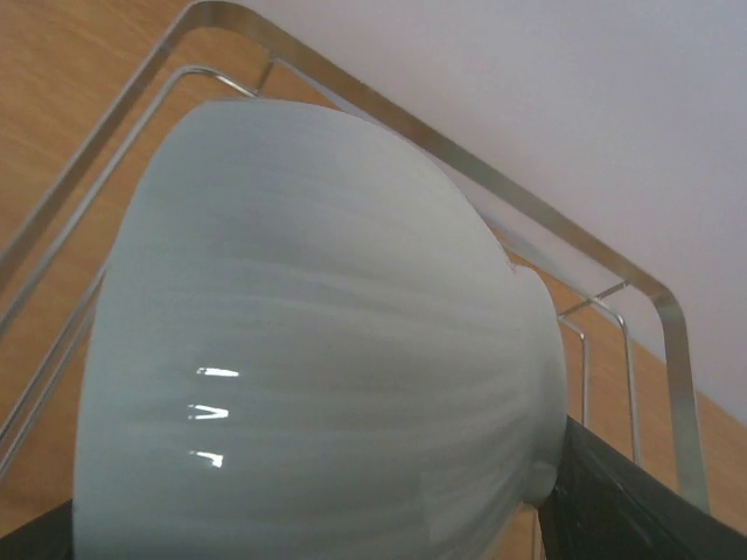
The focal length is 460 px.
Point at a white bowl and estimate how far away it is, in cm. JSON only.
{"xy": [316, 338], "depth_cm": 6.9}
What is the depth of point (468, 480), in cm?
7.3
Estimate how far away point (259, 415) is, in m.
0.06
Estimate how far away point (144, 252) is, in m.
0.07
